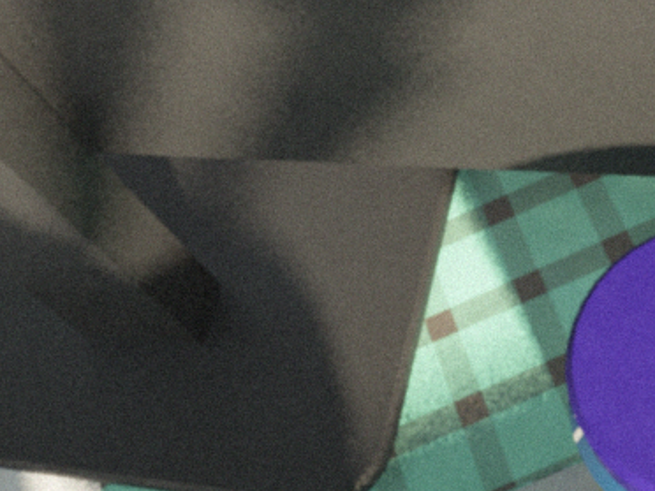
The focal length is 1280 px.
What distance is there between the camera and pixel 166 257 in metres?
0.469

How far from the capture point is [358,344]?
47.3cm

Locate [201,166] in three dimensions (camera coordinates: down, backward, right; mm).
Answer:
(-33, -539, -52)

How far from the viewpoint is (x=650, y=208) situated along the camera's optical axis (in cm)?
46.6

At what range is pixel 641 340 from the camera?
0.934 ft

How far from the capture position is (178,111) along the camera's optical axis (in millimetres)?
388

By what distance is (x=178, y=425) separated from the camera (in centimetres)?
48.4

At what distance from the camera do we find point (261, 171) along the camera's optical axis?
1.728ft

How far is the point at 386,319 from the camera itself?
47.3cm

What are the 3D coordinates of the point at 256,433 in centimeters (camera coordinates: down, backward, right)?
(6.7, -47.1, -2.5)

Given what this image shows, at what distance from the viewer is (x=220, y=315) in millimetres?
500

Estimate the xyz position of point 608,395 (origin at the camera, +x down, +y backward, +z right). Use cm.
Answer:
(3.3, -28.2, 6.2)
